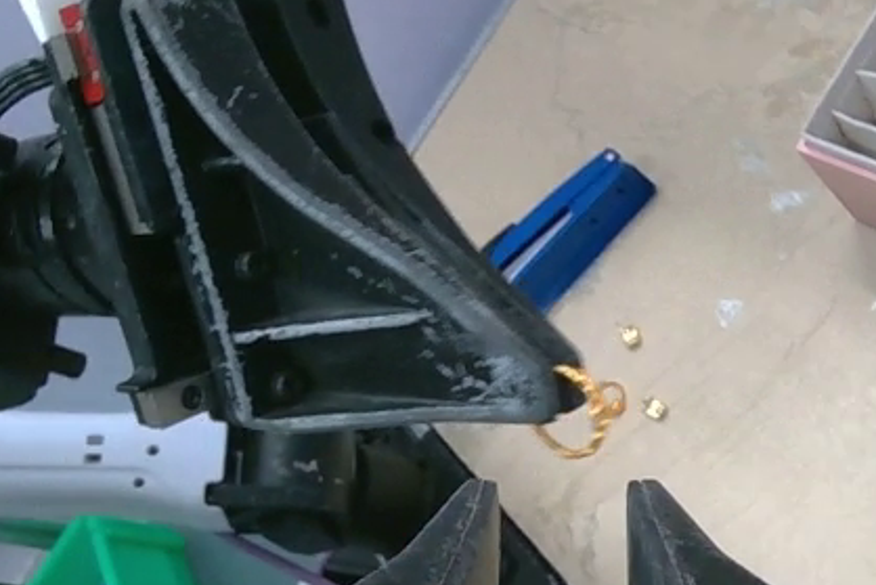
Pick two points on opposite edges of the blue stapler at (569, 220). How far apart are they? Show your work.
Real size ≈ 4.8 cm
Endpoints: (547, 198), (600, 251)
Apparent size = √((600 - 547)² + (251 - 198)²) = 75 px
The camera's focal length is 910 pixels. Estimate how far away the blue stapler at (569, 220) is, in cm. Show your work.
Distance = focal length × real size / apparent size = 910 × 4.8 / 75 = 58.2 cm
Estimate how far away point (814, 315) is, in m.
0.48
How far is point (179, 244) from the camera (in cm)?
20.8
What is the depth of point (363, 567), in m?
0.59
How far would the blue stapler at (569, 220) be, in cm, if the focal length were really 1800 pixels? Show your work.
Distance = focal length × real size / apparent size = 1800 × 4.8 / 75 = 115.2 cm
